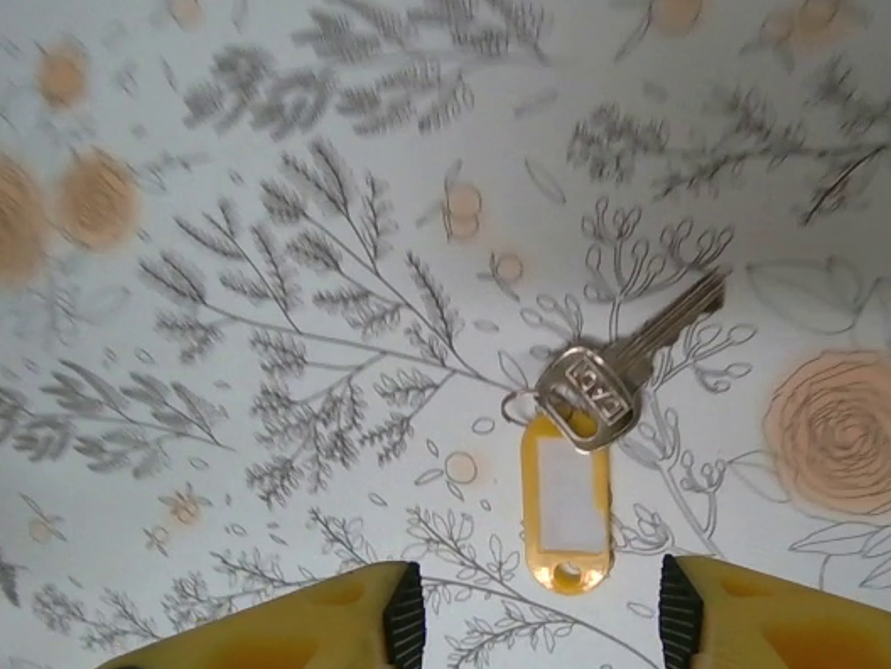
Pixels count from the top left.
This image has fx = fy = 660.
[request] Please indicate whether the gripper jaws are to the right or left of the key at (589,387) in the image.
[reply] Left
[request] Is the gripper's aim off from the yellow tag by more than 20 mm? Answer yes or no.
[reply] Yes
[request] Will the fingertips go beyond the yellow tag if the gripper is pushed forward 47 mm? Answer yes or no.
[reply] No
